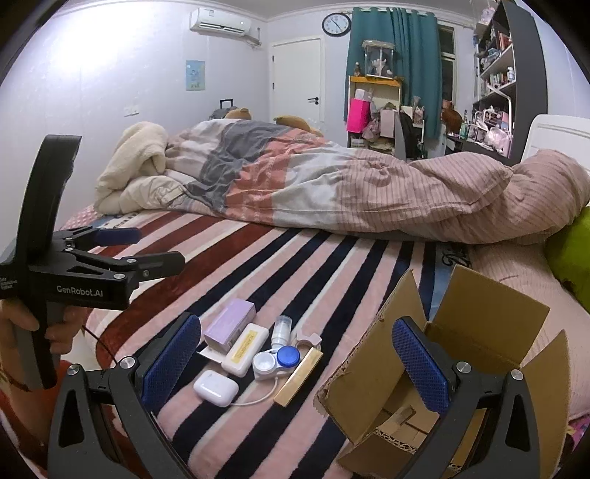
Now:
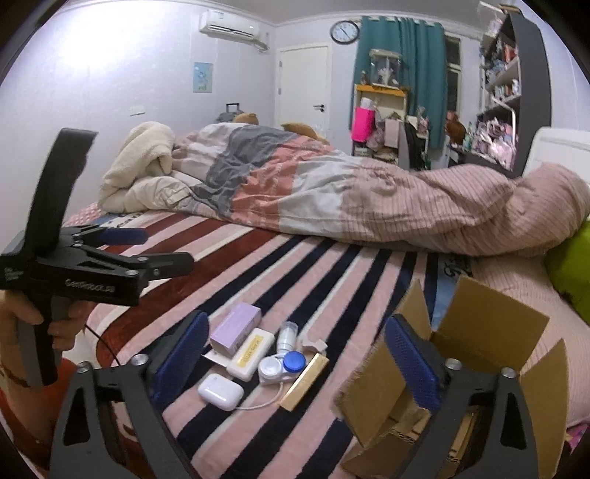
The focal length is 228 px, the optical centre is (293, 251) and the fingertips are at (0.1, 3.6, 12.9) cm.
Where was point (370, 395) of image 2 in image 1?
[358, 392]
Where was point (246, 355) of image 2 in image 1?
[240, 351]
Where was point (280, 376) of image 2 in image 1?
[274, 371]
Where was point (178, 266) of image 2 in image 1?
[168, 266]
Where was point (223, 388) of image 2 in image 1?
[218, 384]
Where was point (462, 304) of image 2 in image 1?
[459, 294]
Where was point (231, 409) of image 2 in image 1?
[226, 405]
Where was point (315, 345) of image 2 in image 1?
[310, 339]
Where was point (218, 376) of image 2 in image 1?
[213, 372]
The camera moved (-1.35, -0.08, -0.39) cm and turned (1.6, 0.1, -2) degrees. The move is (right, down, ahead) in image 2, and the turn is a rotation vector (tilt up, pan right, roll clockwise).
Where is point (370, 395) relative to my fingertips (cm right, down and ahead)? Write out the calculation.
Same point in image 1: (358, 392)
Lens distortion: too large to triangulate
Estimated depth ≈ 12.5 cm
Right of the camera ≈ 5.1 cm
Down from the camera ≈ 9.7 cm
From the fingertips = (right, down, depth) − fingertips = (5.1, 9.7, 12.5) − (0.1, 3.6, 12.9) = (5.0, 6.1, -0.4) cm
Would closing now pinch that exact spot? no
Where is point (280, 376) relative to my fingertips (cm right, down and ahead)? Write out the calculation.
Same point in image 1: (274, 371)
Lens distortion: too large to triangulate
Estimated depth ≈ 25.5 cm
Right of the camera ≈ -1.7 cm
Down from the camera ≈ 15.7 cm
From the fingertips = (right, down, depth) − fingertips = (-1.7, 15.7, 25.5) − (0.1, 3.6, 12.9) = (-1.8, 12.1, 12.6) cm
Would closing now pinch that exact spot? no
